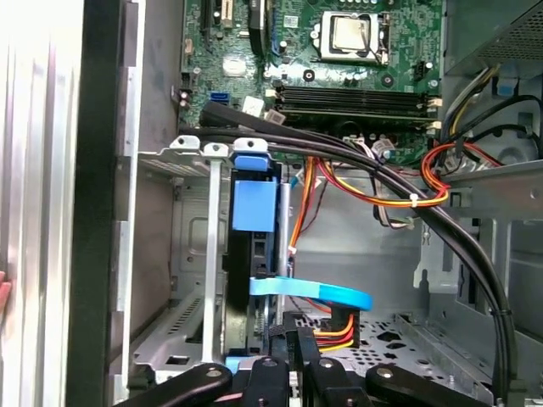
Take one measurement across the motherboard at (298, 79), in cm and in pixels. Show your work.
True size ~ 24.2 cm
Opposite edges: (181, 76), (440, 83)
Apparent size = sqrt((440 - 181)**2 + (83 - 76)**2) = 259 px
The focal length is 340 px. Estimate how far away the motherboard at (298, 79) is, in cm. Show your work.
Distance = focal length * true size / apparent size = 340 * 24.2 / 259 = 31.8 cm
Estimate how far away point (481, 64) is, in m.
0.299
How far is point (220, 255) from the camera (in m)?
0.180
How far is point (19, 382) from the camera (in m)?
0.332
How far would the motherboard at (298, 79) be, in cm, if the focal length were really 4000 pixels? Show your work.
Distance = focal length * true size / apparent size = 4000 * 24.2 / 259 = 373.7 cm
